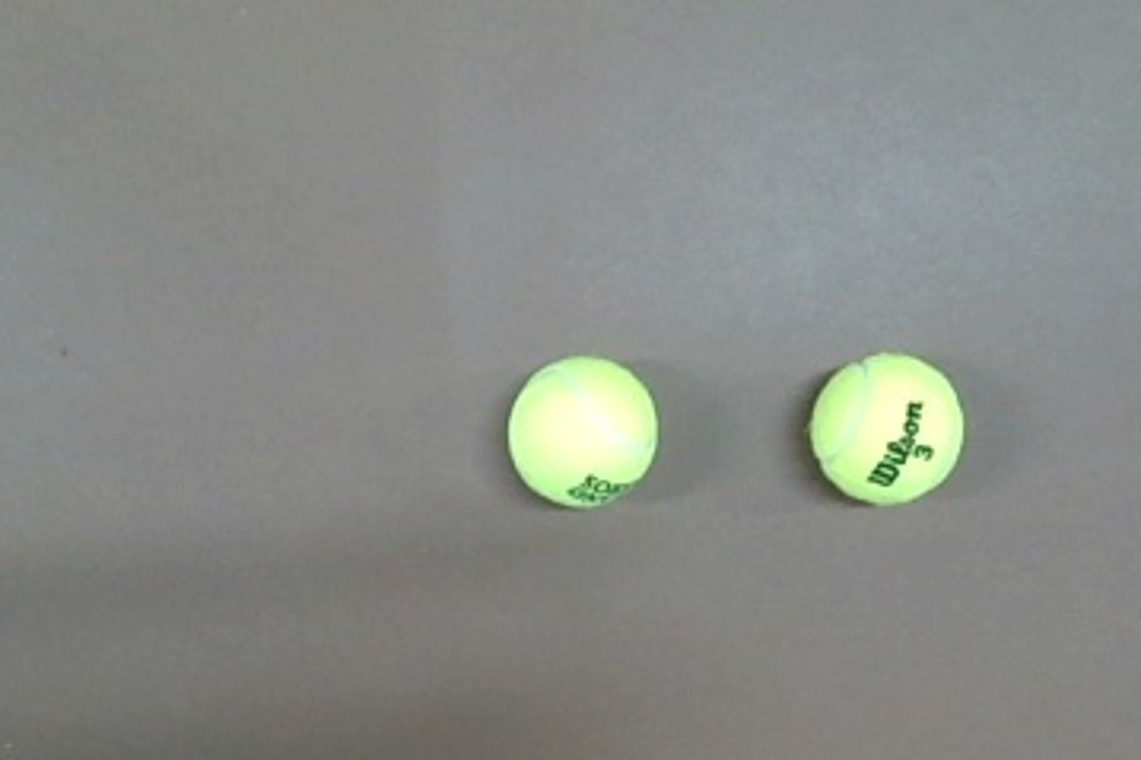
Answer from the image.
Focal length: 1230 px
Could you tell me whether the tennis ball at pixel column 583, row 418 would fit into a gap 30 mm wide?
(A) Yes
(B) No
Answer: B
